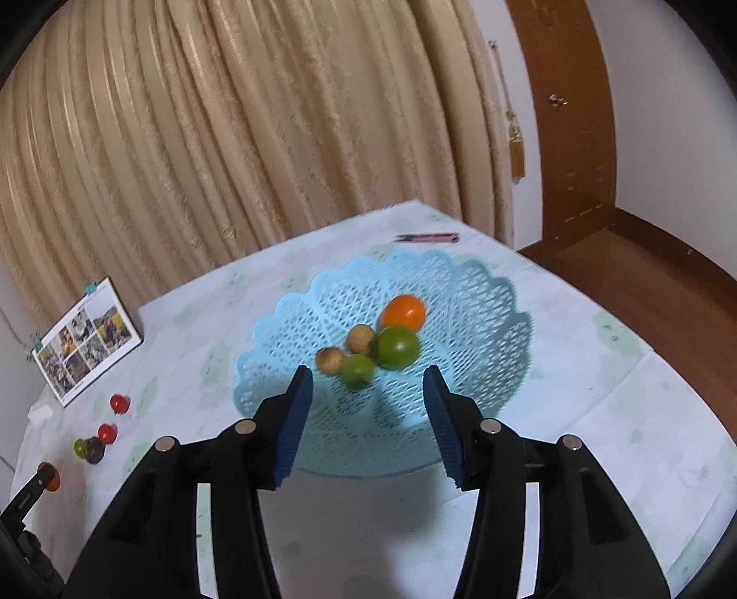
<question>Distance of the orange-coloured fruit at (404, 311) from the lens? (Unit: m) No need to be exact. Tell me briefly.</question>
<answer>That's 0.24 meters.</answer>
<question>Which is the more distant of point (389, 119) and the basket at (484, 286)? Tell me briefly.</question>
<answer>The farther one is point (389, 119).</answer>
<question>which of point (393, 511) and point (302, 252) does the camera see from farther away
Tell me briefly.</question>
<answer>Probably point (302, 252).</answer>
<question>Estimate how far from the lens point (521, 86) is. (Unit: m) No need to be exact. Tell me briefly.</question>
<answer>Maybe 0.89 meters.</answer>
